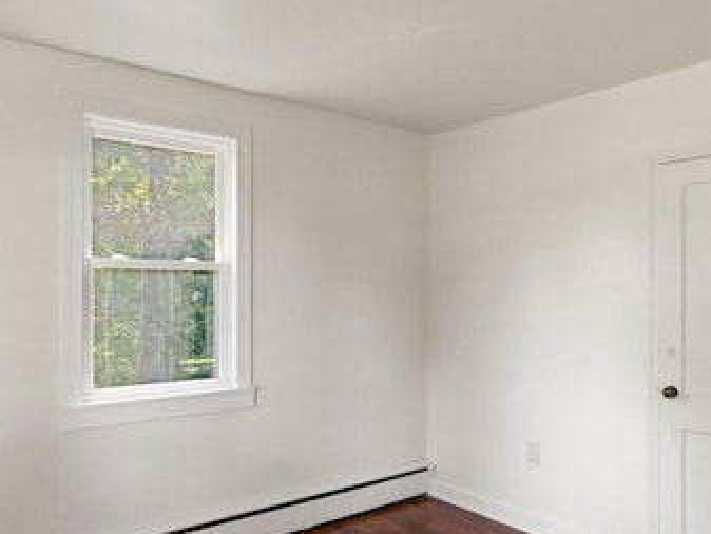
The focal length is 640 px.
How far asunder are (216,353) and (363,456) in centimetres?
125

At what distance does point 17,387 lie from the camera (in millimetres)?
2839

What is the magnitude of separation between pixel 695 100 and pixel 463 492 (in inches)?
107

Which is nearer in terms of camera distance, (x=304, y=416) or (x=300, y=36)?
(x=300, y=36)

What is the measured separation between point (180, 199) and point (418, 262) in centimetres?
179

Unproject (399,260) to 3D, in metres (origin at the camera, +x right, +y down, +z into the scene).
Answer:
(0.31, -0.04, 4.41)

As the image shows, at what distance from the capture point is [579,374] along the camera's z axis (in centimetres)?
358

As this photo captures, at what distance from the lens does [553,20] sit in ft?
8.71

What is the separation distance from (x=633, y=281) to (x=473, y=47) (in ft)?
4.82

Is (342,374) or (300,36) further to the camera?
(342,374)

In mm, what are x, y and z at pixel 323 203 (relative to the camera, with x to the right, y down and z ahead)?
(-198, -391, 3999)

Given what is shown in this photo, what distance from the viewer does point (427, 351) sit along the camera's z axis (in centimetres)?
452

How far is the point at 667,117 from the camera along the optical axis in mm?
3244

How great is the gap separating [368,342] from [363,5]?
226cm

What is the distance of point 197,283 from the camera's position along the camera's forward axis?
11.5ft

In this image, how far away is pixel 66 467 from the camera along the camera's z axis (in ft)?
9.69

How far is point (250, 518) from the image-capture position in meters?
3.53

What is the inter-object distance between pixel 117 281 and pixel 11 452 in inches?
35.8

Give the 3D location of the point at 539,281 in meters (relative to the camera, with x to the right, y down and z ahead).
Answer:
(1.10, 0.09, 3.82)

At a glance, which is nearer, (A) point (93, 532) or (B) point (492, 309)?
(A) point (93, 532)

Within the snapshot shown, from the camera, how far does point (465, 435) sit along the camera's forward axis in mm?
4240
